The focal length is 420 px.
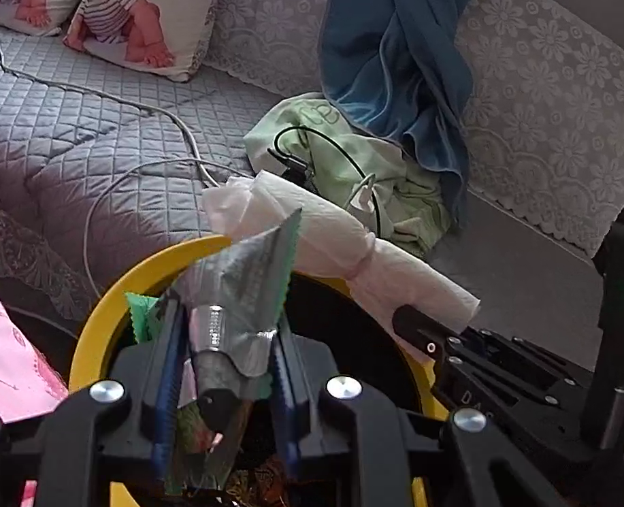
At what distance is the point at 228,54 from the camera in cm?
90.2

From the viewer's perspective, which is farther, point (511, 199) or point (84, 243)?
point (511, 199)

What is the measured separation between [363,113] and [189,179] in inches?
12.38

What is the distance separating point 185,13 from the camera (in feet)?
2.51

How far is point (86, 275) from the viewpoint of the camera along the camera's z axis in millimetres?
492

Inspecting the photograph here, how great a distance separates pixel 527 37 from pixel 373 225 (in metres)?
0.64

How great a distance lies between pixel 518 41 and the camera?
739mm

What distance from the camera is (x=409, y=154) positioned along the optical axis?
2.131 ft

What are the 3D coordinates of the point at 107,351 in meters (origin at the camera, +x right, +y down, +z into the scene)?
(-0.126, 0.065, 0.238)

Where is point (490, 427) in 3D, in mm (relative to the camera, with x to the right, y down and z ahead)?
(39, 36, 76)

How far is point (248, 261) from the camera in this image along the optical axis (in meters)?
0.11

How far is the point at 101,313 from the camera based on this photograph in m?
0.24

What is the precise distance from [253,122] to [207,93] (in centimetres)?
14.9

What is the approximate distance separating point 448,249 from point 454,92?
11.34 inches

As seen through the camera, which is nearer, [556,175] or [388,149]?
[388,149]

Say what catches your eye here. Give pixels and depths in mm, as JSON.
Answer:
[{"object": "crumpled silver-and-green foil snack wrapper", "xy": [235, 310], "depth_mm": 101}]

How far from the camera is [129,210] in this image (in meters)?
0.47

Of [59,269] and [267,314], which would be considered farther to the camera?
[59,269]
